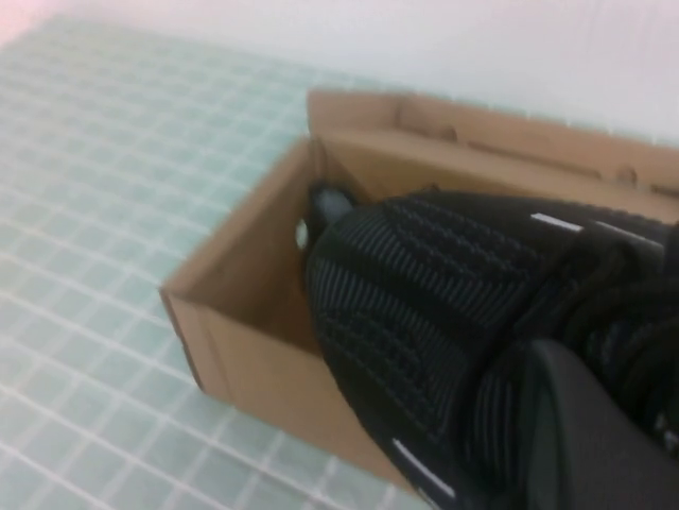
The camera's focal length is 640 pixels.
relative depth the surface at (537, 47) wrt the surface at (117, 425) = 173 mm
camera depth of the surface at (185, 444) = 527 mm
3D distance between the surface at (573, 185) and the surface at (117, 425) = 454 mm
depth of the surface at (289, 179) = 563 mm
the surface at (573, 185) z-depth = 592 mm
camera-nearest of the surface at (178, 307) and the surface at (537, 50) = the surface at (178, 307)
